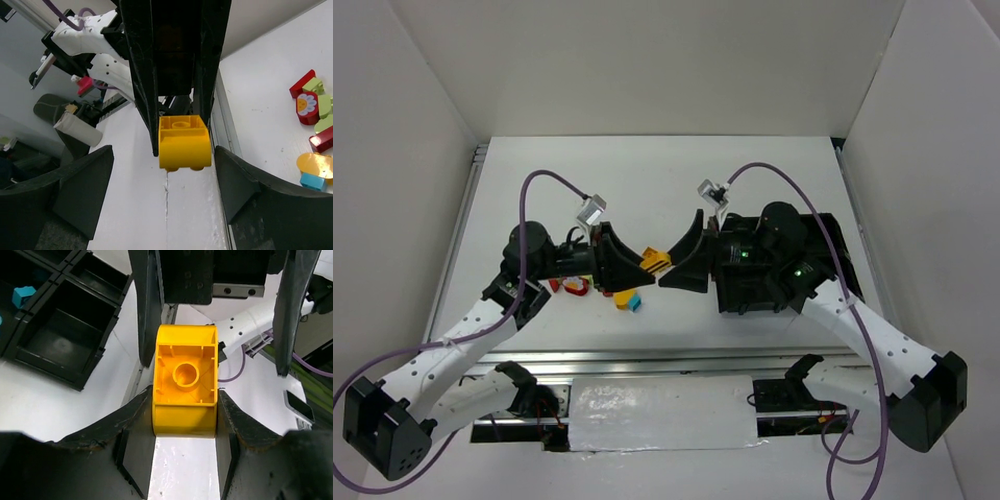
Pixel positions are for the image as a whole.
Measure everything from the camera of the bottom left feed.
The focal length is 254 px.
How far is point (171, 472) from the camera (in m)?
0.086
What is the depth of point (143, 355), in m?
0.156
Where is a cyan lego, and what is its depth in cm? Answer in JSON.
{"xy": [22, 296], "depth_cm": 43.0}
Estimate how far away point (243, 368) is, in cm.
80.5
